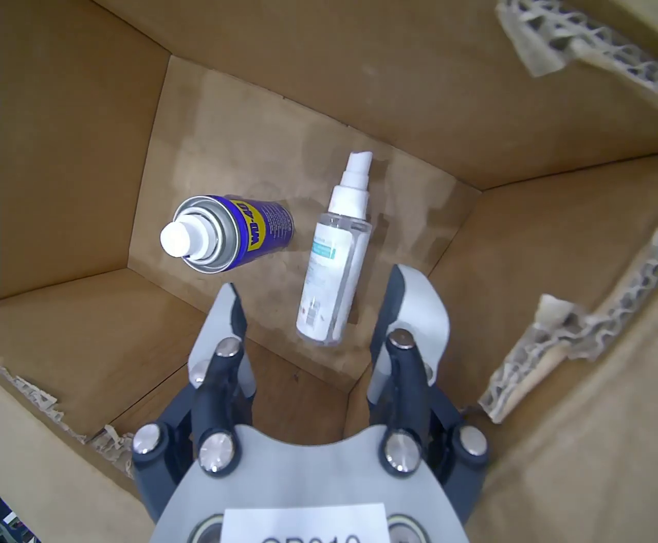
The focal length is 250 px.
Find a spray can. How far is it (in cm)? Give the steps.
Location: (225, 232)
Edge pixels: (227, 196), (227, 270)
Size in pixels = 270 - 196 = 74 px
True size ≈ 4.3 cm
Distance from the camera = focal length * true size / size in pixels = 250 * 4.3 / 74 = 14.5 cm
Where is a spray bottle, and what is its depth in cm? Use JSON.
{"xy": [334, 257], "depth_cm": 16.9}
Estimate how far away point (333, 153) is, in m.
0.207
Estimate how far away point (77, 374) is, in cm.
16.3
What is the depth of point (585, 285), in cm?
7.9
